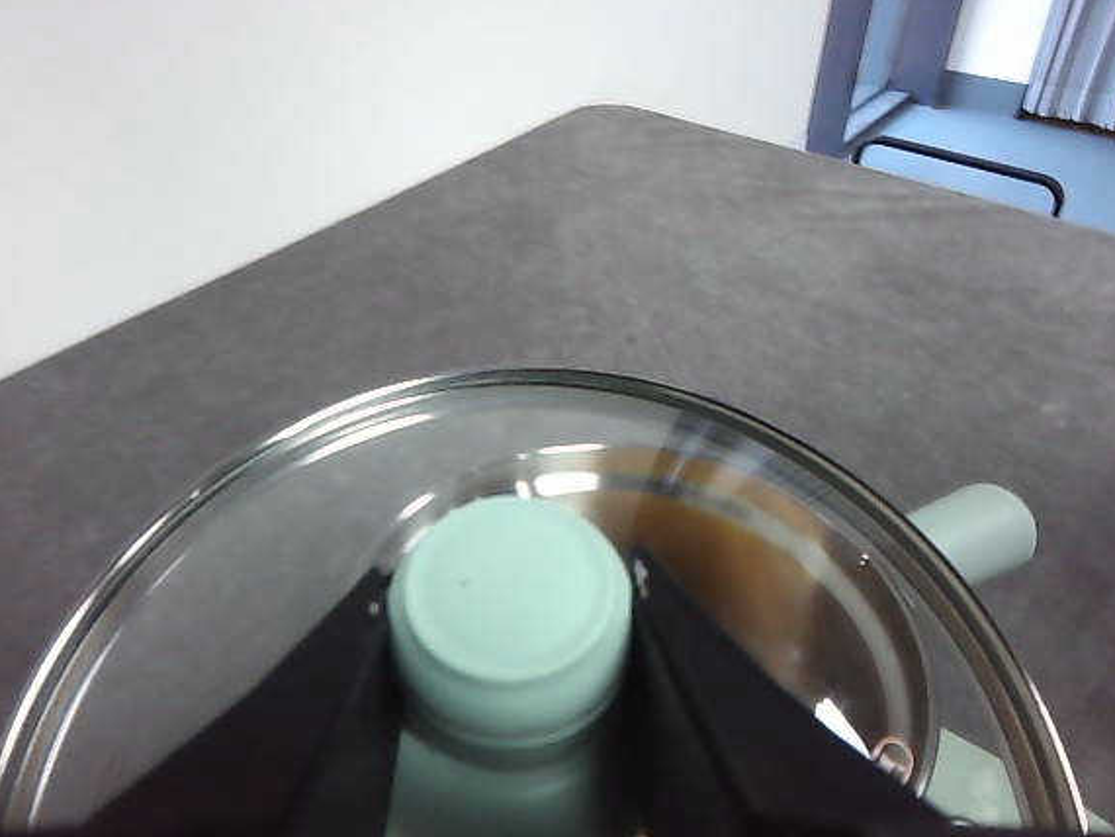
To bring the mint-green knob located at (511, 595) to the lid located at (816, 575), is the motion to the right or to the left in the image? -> right
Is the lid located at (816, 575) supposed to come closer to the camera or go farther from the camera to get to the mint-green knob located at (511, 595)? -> closer
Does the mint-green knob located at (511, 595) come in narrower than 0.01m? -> no
